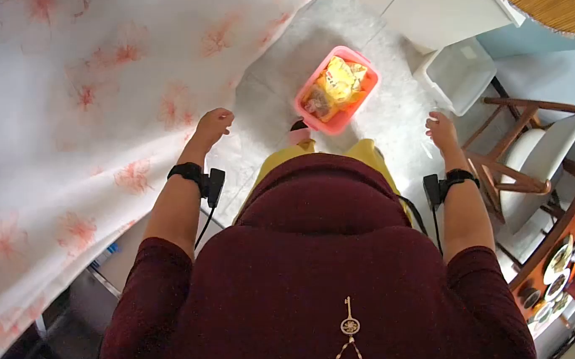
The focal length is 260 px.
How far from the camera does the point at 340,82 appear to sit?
3.537ft

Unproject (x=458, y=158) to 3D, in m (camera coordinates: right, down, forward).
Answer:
(0.366, -0.044, 0.464)

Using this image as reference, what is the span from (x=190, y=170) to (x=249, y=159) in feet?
3.049

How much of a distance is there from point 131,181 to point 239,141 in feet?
2.133

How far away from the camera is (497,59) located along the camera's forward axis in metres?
0.820

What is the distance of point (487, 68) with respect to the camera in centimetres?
90.4

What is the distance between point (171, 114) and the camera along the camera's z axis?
0.714 m

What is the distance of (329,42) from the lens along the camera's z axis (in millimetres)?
1140

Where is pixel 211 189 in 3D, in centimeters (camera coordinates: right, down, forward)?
(-14.5, 1.9, 47.6)

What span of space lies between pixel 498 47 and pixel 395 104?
644mm

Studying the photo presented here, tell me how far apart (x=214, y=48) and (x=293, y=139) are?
743 millimetres

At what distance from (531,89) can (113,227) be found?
185.9 centimetres

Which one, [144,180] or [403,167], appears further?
[403,167]

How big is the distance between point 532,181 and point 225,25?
110.5 centimetres

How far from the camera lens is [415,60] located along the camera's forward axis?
3.613ft

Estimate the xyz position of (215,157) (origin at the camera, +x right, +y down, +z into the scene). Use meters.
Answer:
(-0.386, -0.116, 1.345)

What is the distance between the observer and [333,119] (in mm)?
1199

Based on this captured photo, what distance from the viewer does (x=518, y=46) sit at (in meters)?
0.662

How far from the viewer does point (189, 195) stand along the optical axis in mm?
413
